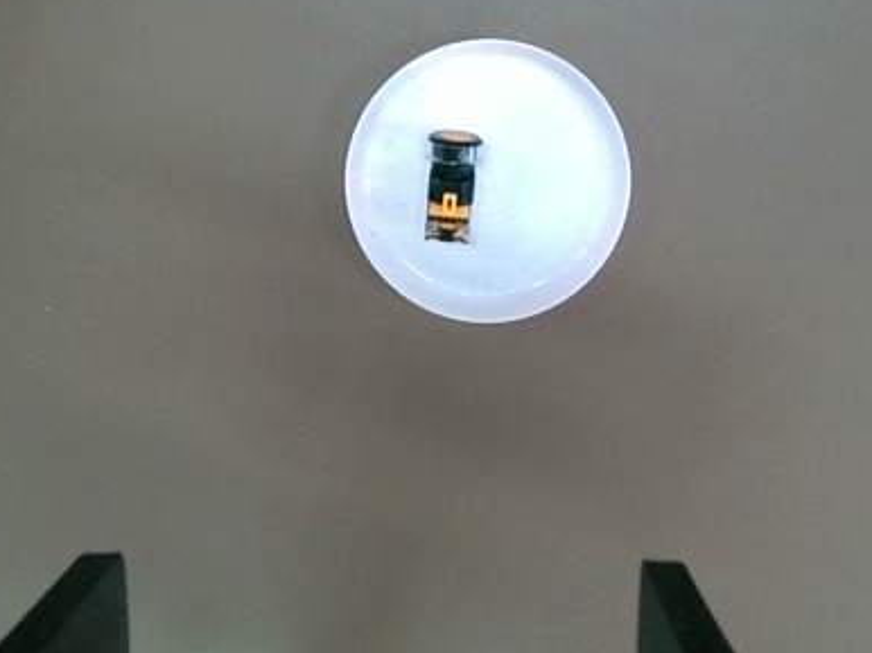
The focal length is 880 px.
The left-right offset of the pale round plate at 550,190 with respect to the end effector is 8 centimeters right.
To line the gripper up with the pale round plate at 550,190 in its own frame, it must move 6 centimeters up.
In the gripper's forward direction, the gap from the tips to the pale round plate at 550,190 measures 43 centimeters.
